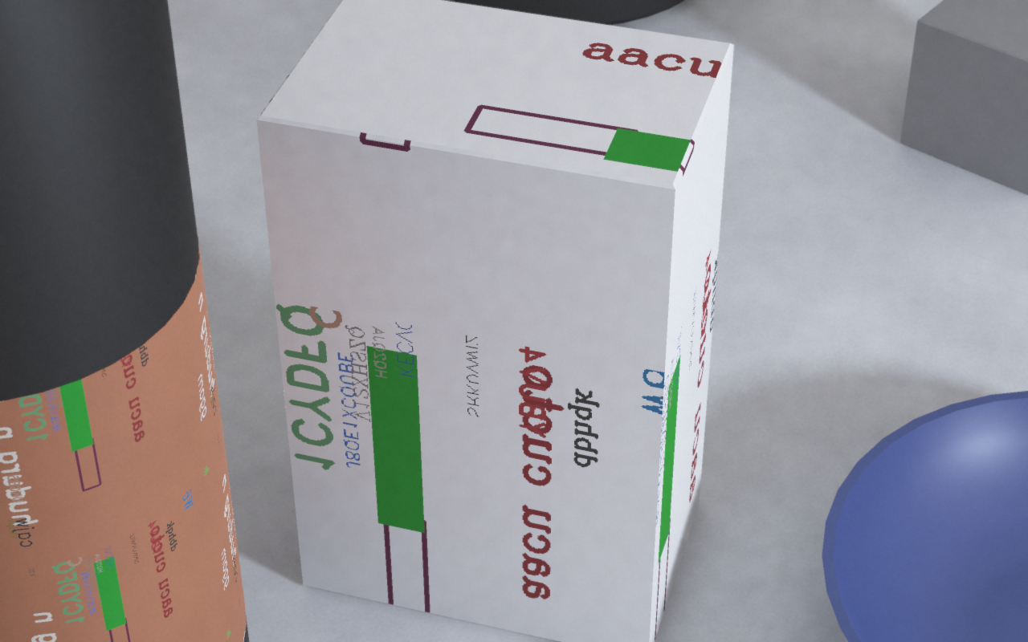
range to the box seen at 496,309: 48.6 cm
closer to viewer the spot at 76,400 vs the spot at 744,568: the spot at 76,400
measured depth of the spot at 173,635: 46.2 cm
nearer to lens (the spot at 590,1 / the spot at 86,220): the spot at 86,220
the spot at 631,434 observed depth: 49.8 cm
